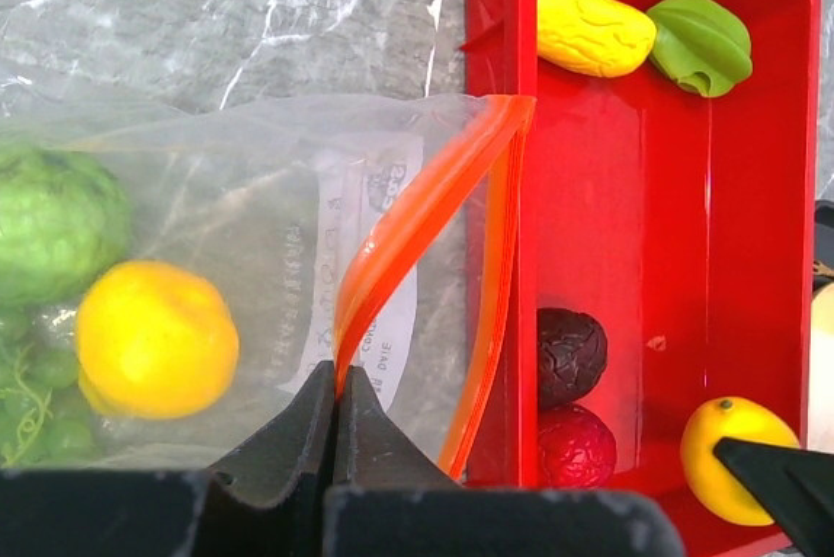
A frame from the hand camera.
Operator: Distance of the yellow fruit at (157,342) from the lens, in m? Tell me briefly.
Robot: The yellow fruit at (157,342) has a depth from the camera of 0.228 m.
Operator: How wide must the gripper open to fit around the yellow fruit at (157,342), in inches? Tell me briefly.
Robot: The estimated width of the yellow fruit at (157,342) is 2.7 in.
